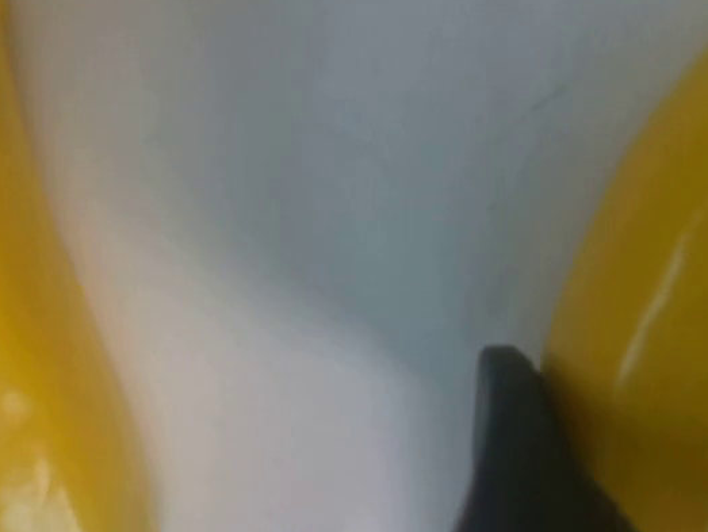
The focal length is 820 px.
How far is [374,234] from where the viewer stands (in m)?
0.143

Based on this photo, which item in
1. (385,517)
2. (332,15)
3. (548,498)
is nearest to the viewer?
(548,498)

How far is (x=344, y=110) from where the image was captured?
0.138 m

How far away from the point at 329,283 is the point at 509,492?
73 millimetres

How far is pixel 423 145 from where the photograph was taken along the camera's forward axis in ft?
0.453

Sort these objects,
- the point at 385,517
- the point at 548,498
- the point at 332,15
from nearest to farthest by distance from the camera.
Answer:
1. the point at 548,498
2. the point at 332,15
3. the point at 385,517

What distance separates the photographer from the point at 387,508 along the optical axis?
0.157m

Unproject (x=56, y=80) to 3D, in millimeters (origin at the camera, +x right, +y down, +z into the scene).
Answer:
(-51, -32, 142)

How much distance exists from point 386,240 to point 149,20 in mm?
54

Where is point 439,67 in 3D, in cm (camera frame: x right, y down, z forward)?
(1.4, -3.2, 13.3)

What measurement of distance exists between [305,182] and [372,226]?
0.014 metres

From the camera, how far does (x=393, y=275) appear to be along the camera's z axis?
5.70 inches

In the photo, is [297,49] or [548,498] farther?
[297,49]

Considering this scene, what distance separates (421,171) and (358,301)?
0.026 m

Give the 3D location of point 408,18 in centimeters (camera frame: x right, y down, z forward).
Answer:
(0.9, -4.0, 13.3)

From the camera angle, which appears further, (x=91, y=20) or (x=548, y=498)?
(x=91, y=20)

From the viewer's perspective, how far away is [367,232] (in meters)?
0.143

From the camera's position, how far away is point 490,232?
141 mm

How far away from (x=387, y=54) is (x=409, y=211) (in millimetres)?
27

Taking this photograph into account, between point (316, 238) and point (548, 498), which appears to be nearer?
point (548, 498)

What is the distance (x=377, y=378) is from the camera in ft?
0.493

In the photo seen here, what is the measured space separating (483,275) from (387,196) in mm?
22

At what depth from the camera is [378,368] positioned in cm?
15.0
